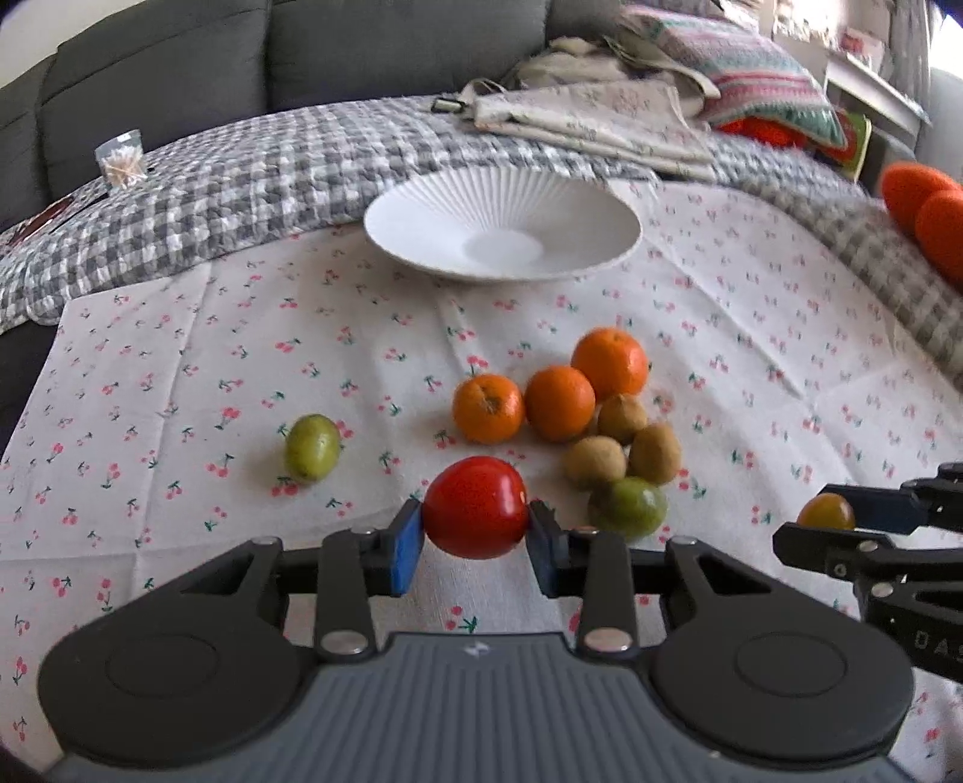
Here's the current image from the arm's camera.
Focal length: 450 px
In a photo editor, should I drag the green fruit at (x=312, y=450) left or right to bring it horizontally closer to the red tomato at (x=476, y=504)? Right.
Which way should I slide the crop box to centre the green fruit at (x=312, y=450), left or right? Left.
